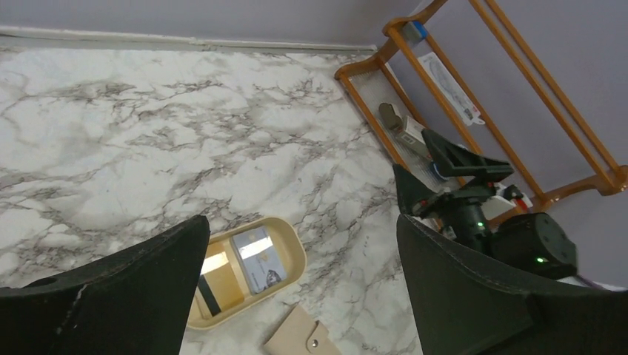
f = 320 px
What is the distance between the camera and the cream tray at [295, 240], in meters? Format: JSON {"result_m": 0.49}
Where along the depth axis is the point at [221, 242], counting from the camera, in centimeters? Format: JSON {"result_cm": 45}
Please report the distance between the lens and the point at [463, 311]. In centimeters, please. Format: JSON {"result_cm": 8}
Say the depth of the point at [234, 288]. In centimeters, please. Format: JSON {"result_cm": 43}
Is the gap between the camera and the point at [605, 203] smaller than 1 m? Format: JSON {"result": true}
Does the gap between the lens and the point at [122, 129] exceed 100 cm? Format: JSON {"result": false}
